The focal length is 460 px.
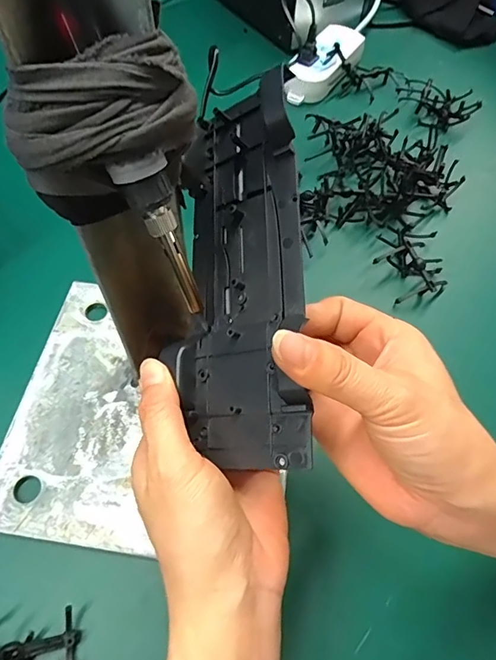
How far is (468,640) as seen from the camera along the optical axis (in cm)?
27.1

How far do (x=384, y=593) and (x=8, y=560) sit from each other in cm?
23.6

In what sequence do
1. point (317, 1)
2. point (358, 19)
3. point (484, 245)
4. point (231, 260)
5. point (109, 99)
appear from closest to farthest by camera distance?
point (109, 99), point (231, 260), point (484, 245), point (317, 1), point (358, 19)

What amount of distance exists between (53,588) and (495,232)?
475 mm

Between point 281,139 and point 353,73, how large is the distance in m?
0.413

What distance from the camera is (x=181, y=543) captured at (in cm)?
18.5

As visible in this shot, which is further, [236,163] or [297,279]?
[236,163]

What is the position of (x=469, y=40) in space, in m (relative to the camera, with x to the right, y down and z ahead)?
(0.301, -0.394, 0.628)

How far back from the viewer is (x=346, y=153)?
484 millimetres

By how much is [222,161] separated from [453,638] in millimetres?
306

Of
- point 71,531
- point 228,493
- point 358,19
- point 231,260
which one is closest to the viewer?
point 228,493

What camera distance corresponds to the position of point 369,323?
0.732 ft

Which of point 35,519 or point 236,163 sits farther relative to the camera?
point 35,519

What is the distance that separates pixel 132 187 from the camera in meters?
0.185

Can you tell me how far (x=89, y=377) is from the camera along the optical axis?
34.7 centimetres

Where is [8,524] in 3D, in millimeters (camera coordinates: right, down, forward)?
(-151, 123, 292)

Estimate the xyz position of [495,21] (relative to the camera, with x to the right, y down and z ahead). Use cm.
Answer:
(34.9, -43.5, 65.1)

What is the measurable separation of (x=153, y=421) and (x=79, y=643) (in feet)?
0.547

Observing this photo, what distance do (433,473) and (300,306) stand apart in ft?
0.288

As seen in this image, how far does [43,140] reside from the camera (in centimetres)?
16.8

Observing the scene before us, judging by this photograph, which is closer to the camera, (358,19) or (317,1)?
(317,1)

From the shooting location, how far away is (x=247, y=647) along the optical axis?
18.5 cm

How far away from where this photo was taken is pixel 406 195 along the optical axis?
441mm
